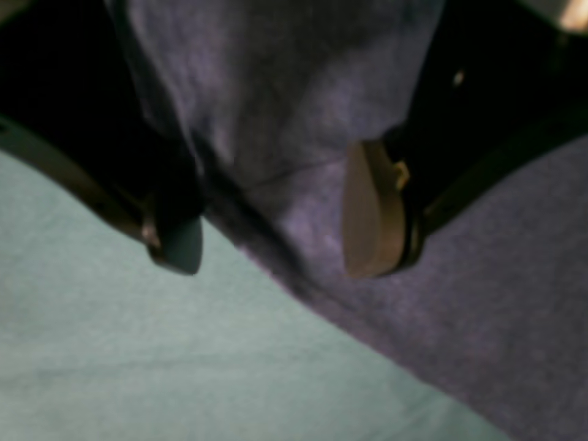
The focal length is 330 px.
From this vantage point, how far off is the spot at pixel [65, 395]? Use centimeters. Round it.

14

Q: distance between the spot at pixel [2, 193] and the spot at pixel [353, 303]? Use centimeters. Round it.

15

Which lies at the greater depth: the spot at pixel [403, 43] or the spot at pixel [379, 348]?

spot at pixel [379, 348]

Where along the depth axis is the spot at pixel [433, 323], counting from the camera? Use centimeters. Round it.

14

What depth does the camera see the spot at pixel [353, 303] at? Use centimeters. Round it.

14

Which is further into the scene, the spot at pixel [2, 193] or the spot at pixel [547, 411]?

spot at pixel [547, 411]

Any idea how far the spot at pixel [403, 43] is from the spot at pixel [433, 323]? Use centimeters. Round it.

11

